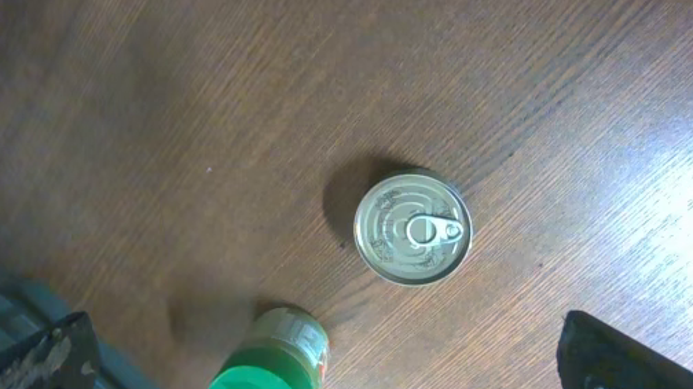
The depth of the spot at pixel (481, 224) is 0.317 meters.
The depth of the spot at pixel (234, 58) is 0.321 meters.
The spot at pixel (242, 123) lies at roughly 0.331 meters from the camera.
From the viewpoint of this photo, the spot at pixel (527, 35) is 0.285 meters away.
